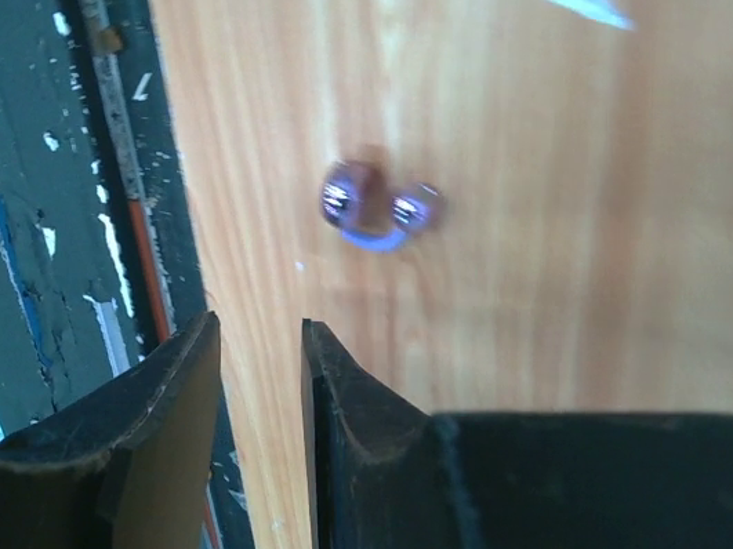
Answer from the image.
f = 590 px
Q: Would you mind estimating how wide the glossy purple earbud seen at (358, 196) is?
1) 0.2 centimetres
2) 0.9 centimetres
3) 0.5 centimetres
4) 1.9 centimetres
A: 4
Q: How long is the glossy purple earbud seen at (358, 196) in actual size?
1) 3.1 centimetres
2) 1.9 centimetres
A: 1
